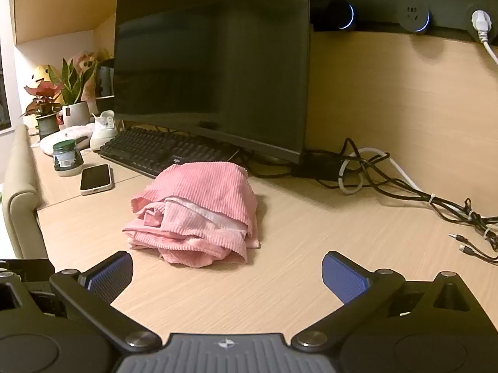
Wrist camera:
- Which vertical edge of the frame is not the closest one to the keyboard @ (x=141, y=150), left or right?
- Right.
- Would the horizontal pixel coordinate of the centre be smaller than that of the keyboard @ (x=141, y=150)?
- No.
